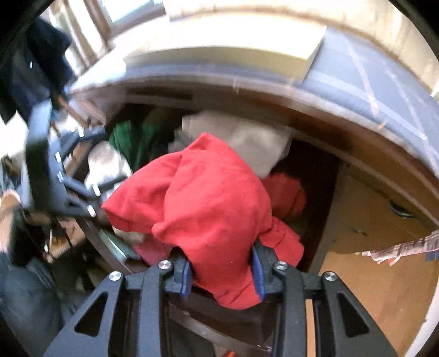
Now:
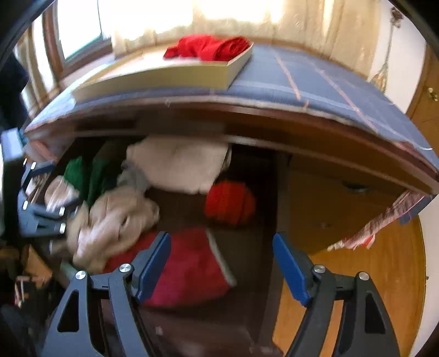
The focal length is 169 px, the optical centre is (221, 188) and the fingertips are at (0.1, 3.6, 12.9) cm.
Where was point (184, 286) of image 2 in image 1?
[228, 275]
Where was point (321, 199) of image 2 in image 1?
[366, 208]
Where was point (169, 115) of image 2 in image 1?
[235, 98]
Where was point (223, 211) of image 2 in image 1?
[273, 204]
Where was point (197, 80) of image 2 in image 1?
[269, 64]
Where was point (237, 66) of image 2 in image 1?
[313, 57]
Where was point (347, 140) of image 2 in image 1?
[408, 172]
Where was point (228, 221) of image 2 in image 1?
[277, 214]
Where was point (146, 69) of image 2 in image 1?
[212, 45]
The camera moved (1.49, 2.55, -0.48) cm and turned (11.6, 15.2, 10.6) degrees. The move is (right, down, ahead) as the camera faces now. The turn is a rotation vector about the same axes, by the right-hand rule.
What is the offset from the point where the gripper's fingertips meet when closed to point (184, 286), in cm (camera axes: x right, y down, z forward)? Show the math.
In image 1: (228, 275)
Lens distortion: too large to triangulate
Depth ≈ 16.5 cm
Right of the camera ≈ -4.2 cm
Down from the camera ≈ 11.0 cm
Offset = (right, down, depth) - fingertips = (-4.2, 11.0, 16.5) - (0.1, 3.6, 12.9) = (-4.3, 7.4, 3.6) cm
Between the fingers? no
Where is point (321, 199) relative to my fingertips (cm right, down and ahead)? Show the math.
In image 1: (366, 208)
Lens distortion: too large to triangulate
Depth ≈ 27.4 cm
Right of the camera ≈ 18.5 cm
Down from the camera ≈ 1.9 cm
Offset = (right, down, depth) - fingertips = (18.5, 1.9, 27.4) - (0.1, 3.6, 12.9) = (18.4, -1.7, 14.5) cm
Between the fingers? no
